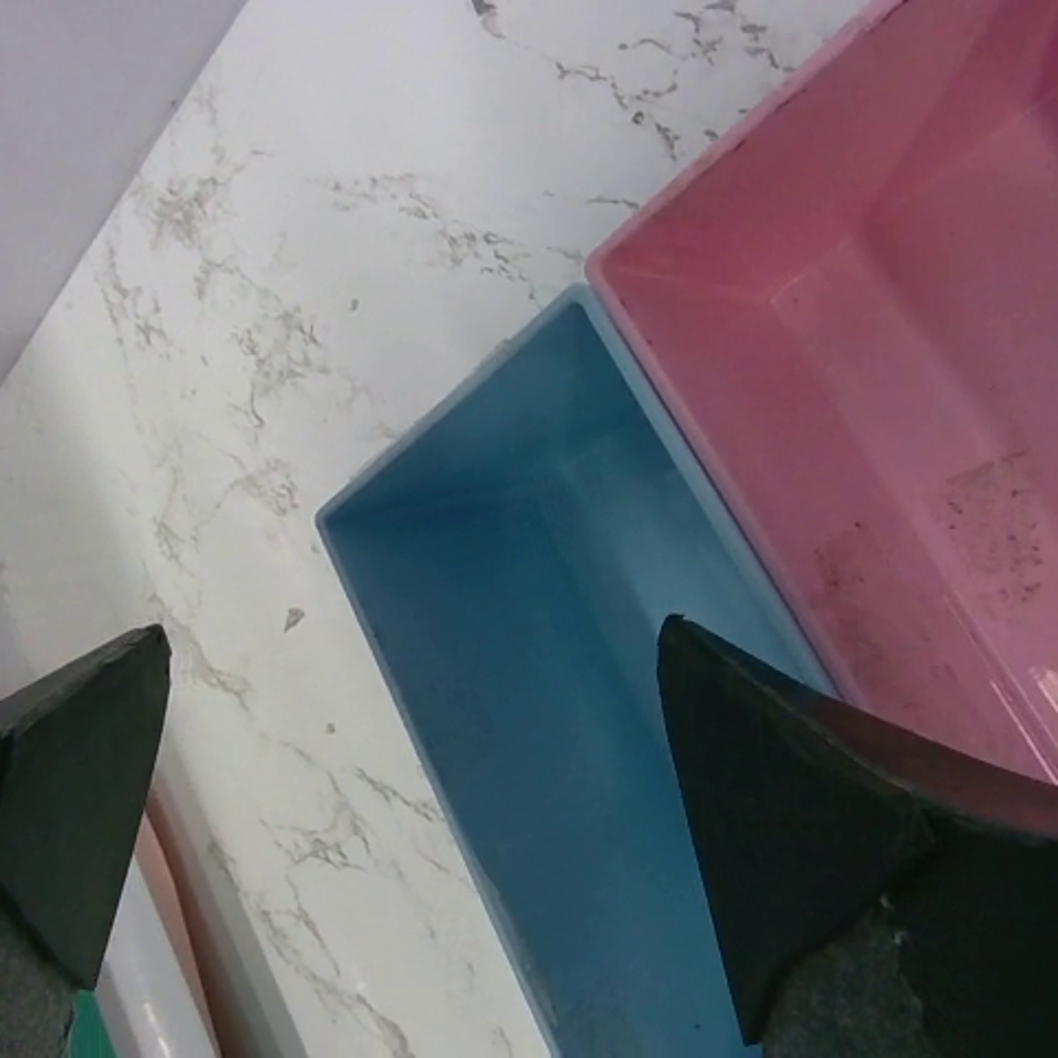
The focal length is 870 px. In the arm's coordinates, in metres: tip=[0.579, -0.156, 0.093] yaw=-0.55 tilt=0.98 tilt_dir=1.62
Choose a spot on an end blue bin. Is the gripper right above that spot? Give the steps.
End blue bin: at (514, 549)
Going straight down, the gripper lands at: (609, 583)
Offset right in the image ~ -0.016 m
Offset up in the image ~ 0.009 m
Image right, in the arm's axes = (cos(yaw), sin(yaw)) = (cos(-0.55), sin(-0.55)) = (0.853, -0.523)
Image up, in the arm's axes = (-sin(yaw), cos(yaw)) = (0.523, 0.853)
Move = offset right * image right + offset up * image up = -0.016 * (0.853, -0.523) + 0.009 * (0.523, 0.853) = (-0.009, 0.016) m
New position = tip + move = (0.579, -0.156) + (-0.009, 0.016) = (0.570, -0.140) m
Distance to move = sqrt((-0.009)**2 + 0.016**2) = 0.018 m
Lined up (within 0.02 m)? 0.018 < 0.02, so yes
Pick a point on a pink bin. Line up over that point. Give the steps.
Pink bin: at (862, 303)
Going straight down, the gripper lands at: (609, 583)
Offset right in the image ~ 0.052 m
Offset up in the image ~ 0.060 m
Image right, in the arm's axes = (cos(yaw), sin(yaw)) = (cos(-0.55), sin(-0.55)) = (0.853, -0.523)
Image up, in the arm's axes = (-sin(yaw), cos(yaw)) = (0.523, 0.853)
Move = offset right * image right + offset up * image up = 0.052 * (0.853, -0.523) + 0.060 * (0.523, 0.853) = (0.076, 0.024) m
New position = tip + move = (0.579, -0.156) + (0.076, 0.024) = (0.655, -0.132) m
Distance to move = sqrt(0.076**2 + 0.024**2) = 0.080 m
Lined up to begin with (within 0.02 m)? 0.080 >= 0.02, so no
